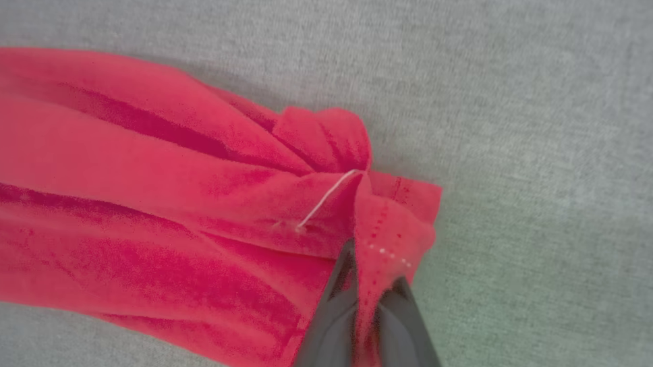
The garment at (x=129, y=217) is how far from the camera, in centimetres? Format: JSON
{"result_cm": 15.1}
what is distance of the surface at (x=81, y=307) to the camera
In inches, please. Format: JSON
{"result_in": 6.2}
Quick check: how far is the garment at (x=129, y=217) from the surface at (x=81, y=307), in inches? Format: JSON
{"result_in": 1.9}
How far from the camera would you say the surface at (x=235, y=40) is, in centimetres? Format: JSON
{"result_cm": 15.1}
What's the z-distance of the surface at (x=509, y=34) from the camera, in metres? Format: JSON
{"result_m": 0.127}
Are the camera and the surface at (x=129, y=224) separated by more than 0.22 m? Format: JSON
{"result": false}
